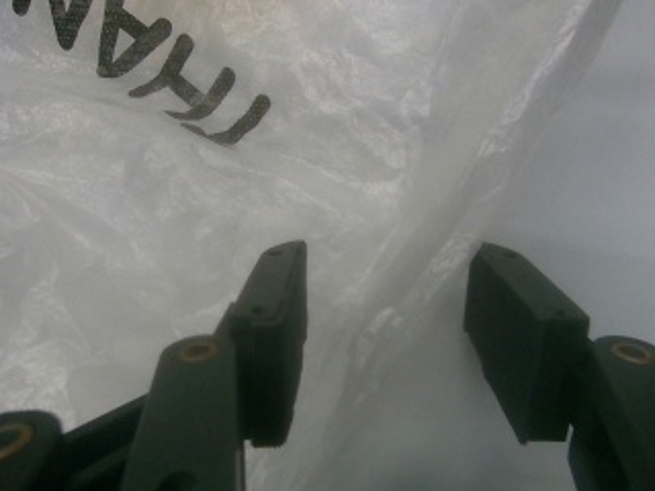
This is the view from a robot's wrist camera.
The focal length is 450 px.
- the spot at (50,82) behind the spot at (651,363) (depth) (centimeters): 10.4
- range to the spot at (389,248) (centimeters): 11.4
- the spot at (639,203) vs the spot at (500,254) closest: spot at (500,254)
